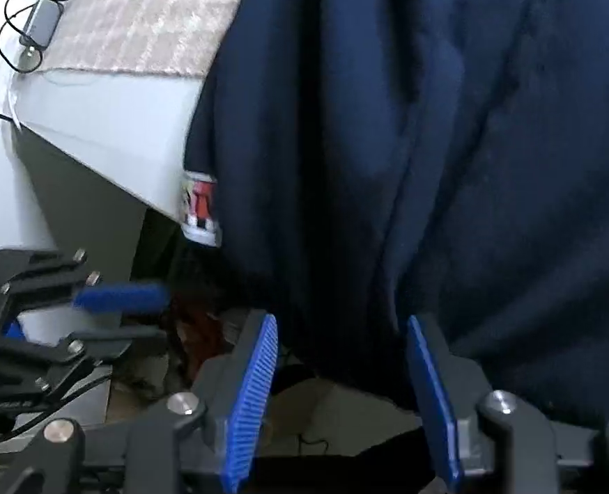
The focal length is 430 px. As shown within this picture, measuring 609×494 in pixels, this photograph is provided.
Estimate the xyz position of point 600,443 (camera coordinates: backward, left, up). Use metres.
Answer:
(-0.064, -0.058, -0.041)

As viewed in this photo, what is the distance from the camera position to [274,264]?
0.172 m

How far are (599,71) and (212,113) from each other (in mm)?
164

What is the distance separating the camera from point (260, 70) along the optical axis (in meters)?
0.179

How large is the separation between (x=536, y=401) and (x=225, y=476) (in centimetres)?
10.0

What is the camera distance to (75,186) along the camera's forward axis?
2.382 feet

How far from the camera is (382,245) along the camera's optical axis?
0.435 ft

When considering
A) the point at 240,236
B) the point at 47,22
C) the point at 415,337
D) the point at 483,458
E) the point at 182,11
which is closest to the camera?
the point at 483,458

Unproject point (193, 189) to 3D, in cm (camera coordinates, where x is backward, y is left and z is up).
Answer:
(-19.4, 5.2, 2.6)

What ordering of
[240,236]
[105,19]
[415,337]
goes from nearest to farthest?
[415,337]
[240,236]
[105,19]

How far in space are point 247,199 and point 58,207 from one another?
702 millimetres

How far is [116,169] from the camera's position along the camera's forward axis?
11.01 inches

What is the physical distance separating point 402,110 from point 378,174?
2.4 cm

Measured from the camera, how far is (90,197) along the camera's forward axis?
0.757 m

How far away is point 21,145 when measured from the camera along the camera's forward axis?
0.613 metres

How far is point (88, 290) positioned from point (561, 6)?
0.883 ft

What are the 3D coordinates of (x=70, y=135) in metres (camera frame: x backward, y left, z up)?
(-0.347, 0.221, 0.098)

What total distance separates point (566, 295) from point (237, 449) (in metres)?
0.099

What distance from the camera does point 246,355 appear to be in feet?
0.321

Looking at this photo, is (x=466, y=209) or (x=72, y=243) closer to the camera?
(x=466, y=209)

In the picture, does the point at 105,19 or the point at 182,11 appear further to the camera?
the point at 105,19

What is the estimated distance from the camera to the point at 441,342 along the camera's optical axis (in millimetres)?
99

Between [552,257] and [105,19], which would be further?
[105,19]
